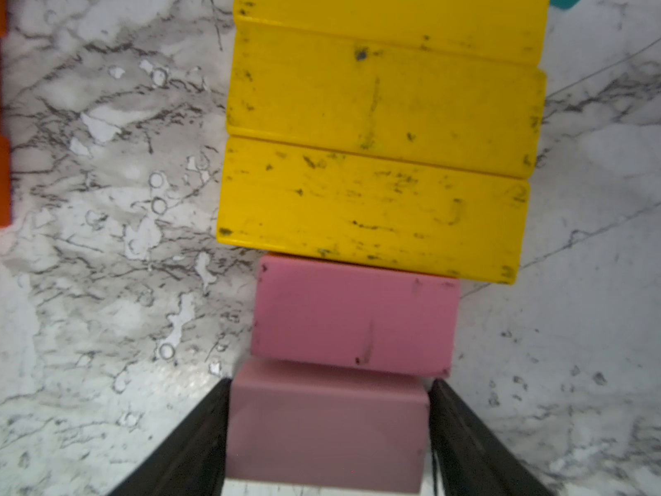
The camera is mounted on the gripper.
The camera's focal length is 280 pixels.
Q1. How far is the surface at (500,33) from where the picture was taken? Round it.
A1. Looks like 0.08 metres.

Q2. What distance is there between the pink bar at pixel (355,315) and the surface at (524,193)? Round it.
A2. Approximately 0.06 metres.

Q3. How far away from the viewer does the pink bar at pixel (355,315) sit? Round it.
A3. About 0.08 metres.

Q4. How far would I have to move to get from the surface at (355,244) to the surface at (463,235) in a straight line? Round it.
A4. I'd say 0.03 metres.

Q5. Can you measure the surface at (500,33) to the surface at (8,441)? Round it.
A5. Looks like 0.20 metres.

